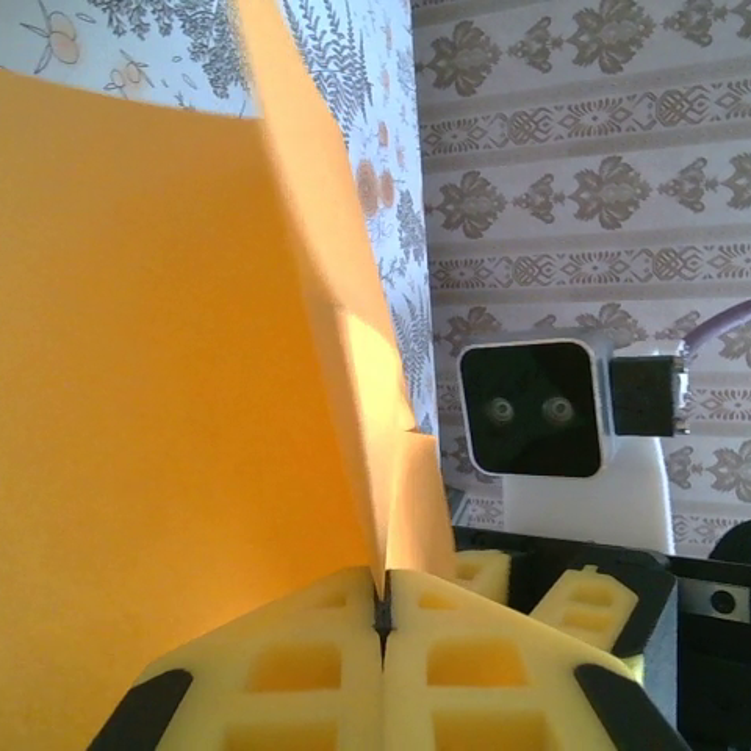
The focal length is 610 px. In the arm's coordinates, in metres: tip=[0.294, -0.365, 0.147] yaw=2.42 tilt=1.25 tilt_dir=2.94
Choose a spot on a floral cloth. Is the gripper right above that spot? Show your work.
Floral cloth: at (168, 53)
Where the gripper would land: left of the picture
Gap right in the picture ~ 0.099 m
Gap up in the picture ~ 0.167 m
Picture right, in the arm's axes = (cos(yaw), sin(yaw)) = (cos(2.42), sin(2.42)) = (-0.751, 0.661)
Picture up, in the arm's axes = (-sin(yaw), cos(yaw)) = (-0.661, -0.751)
Move = gap right * picture right + gap up * picture up = 0.099 * (-0.751, 0.661) + 0.167 * (-0.661, -0.751) = (-0.185, -0.060) m
New position = tip + move = (0.294, -0.365) + (-0.185, -0.060) = (0.109, -0.425) m
Distance to move = sqrt((-0.185)**2 + (-0.060)**2) = 0.194 m
Lined up (within 0.02 m)? 0.194 >= 0.02, so no
